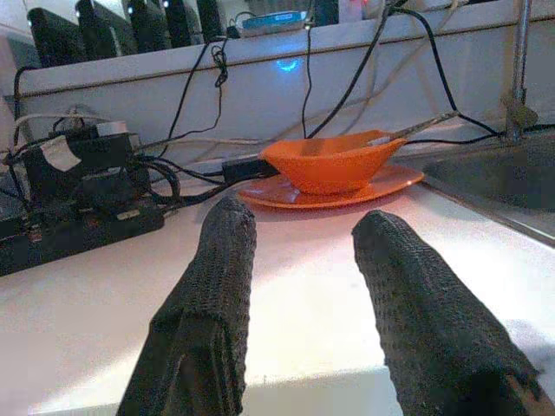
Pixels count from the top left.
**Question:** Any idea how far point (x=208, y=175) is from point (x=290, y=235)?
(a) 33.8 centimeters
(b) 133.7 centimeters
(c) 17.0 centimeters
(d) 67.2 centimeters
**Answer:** (a) 33.8 centimeters

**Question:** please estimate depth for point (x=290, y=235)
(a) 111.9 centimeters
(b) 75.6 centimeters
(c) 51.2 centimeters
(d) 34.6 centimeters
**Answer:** (d) 34.6 centimeters

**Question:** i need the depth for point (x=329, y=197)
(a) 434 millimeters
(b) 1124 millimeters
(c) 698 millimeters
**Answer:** (a) 434 millimeters

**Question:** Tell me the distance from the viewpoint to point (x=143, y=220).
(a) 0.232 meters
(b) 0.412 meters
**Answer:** (b) 0.412 meters

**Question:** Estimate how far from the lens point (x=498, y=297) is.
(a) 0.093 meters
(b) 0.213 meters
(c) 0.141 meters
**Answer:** (b) 0.213 meters

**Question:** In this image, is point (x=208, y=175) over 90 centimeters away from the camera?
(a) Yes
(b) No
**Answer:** (b) No

